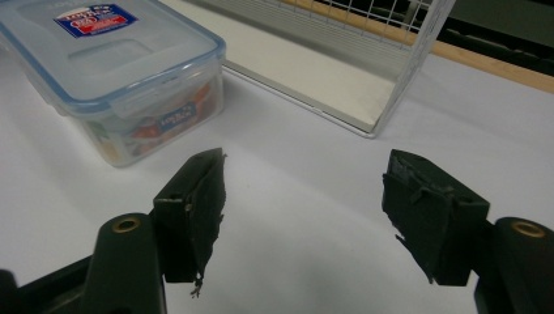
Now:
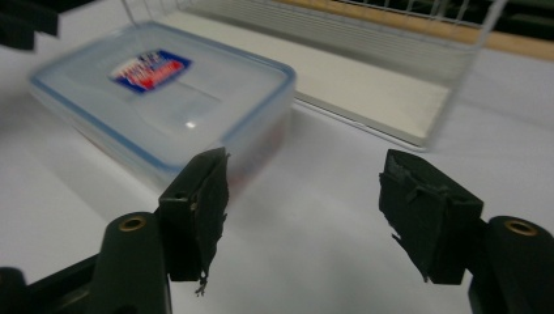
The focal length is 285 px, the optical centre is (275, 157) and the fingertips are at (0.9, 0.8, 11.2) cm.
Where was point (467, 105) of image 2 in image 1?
[413, 101]
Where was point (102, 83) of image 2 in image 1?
[46, 22]
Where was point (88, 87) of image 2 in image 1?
[32, 26]
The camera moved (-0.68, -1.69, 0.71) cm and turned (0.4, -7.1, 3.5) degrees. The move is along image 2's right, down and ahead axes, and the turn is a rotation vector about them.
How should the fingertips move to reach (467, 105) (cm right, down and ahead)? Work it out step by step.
Same point in image 1: (413, 101)
Lens distortion: small
With the camera's turn undone = (413, 101) rotated by (-0.4, 7.1, -3.5) degrees = (455, 89)
Disparity in y = 89 - 105 = -16 px
Pixels from centre = 89 - 157 = -68 px
Depth = (focal length * move down - pixels from centre * move ahead) / disparity = (285 * (-1.69) - (-68) * 0.71) / (-16) = (-481.65 - (-48.28)) / (-16) = -433.37 / (-16) = 27.1 cm
Right of the camera: about 18.4 cm
Down from the camera: about -5.0 cm
Offset = (right, down, depth) - fingertips = (18.4, -5.0, 27.1) - (0.9, 0.8, 11.2) = (17.5, -5.8, 15.9) cm
Would the fingertips close on that exact spot? no
